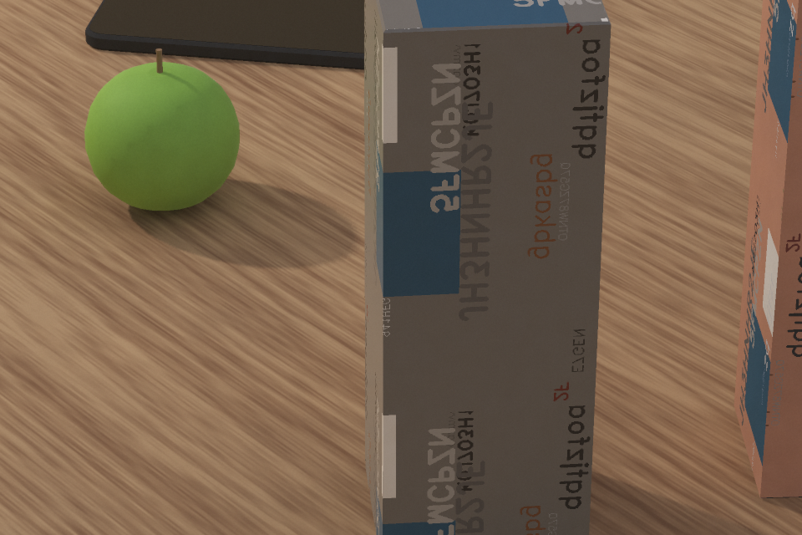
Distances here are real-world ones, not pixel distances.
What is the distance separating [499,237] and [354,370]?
19.2 centimetres

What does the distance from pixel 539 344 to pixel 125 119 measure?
0.29 metres

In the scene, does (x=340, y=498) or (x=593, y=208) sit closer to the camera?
(x=593, y=208)

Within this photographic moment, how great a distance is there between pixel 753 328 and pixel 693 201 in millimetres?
198

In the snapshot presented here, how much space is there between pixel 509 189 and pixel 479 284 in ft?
0.12

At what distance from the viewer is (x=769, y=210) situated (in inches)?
39.47

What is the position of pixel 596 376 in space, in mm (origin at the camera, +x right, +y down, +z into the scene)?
(75, 41, 1108)

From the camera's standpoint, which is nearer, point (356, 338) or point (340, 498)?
point (340, 498)

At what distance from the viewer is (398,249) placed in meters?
0.93

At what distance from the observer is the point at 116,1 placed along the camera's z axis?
138.8 cm

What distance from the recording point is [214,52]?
1.35m

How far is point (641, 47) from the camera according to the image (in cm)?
136.5

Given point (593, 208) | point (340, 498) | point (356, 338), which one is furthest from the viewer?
point (356, 338)

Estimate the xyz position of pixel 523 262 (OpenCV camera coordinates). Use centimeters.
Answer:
(3.9, -0.1, 93.8)

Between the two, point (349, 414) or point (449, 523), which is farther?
point (349, 414)

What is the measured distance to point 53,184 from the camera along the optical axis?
1243mm

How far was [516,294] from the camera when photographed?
943 mm

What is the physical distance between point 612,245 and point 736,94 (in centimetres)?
15.5

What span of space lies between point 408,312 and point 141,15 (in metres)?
0.47

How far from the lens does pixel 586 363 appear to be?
959 mm

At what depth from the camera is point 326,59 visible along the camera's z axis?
1.34 m

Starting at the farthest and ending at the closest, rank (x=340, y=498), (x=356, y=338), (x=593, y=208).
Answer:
(x=356, y=338)
(x=340, y=498)
(x=593, y=208)

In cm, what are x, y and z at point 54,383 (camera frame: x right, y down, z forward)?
(-13.1, 4.4, 110.2)
